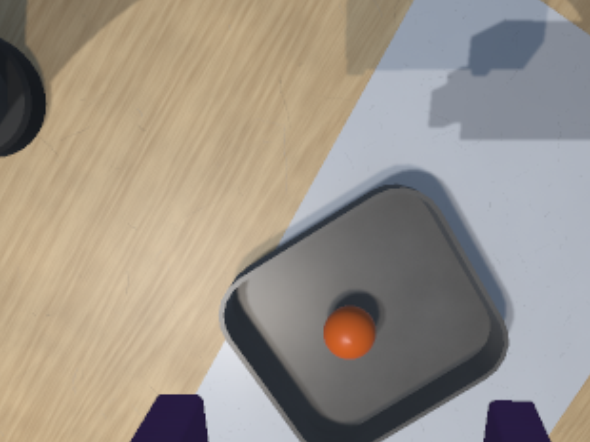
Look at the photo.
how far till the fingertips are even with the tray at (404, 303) Approximately 28.3 cm
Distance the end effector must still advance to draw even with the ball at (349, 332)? Approximately 23.6 cm
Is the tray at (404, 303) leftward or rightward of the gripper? Right
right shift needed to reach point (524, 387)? Yes
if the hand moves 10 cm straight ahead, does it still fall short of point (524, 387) Yes
